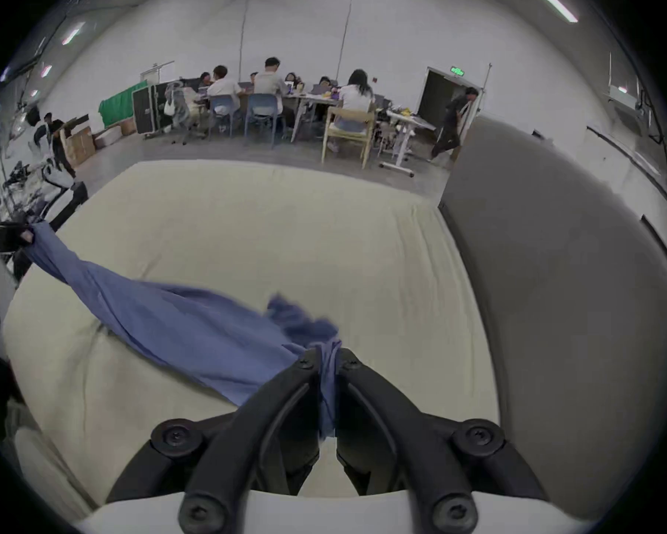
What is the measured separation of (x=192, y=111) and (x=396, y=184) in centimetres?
336.4

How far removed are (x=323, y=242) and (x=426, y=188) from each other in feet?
7.573

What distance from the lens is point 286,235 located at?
595 mm

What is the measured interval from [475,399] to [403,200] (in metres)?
0.793

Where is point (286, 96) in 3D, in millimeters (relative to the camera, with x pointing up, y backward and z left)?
(2285, -2163, 605)

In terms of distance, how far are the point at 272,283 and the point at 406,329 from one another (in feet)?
1.073

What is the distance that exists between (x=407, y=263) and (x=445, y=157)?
512.2 cm

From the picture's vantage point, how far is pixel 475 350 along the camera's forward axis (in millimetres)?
425

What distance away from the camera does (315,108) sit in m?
3.027

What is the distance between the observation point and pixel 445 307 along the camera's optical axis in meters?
0.505

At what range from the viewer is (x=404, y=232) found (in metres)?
0.699

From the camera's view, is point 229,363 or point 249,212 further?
point 249,212

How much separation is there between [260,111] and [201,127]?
1.558m

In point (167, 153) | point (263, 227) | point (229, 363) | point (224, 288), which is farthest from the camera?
point (167, 153)

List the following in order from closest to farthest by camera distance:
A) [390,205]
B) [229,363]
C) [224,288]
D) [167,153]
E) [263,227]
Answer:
[229,363] → [224,288] → [263,227] → [390,205] → [167,153]

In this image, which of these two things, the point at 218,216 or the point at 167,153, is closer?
the point at 218,216

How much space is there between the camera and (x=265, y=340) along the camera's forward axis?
0.357 metres

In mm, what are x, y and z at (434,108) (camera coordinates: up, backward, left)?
(4503, -4443, -2926)

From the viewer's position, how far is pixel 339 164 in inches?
92.88

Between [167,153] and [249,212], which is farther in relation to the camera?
[167,153]

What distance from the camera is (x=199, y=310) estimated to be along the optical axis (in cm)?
34.4

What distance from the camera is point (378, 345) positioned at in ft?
1.363

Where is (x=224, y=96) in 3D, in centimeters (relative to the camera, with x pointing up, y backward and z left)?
(248.7, -211.7, 156.9)
